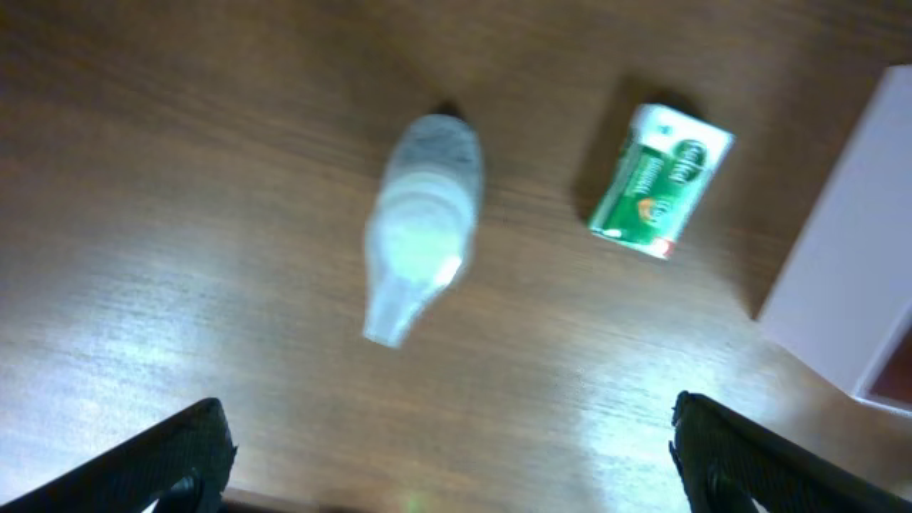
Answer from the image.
Is the bottle seen at x=422, y=221 on the left or right of the gripper as seen in the photo? left
Is the green Dettol soap pack seen at x=676, y=147 on the left or right of the gripper as seen in the photo? right
What depth would a depth sensor at the camera report for the bottle seen at x=422, y=221 in meters? 0.16 m
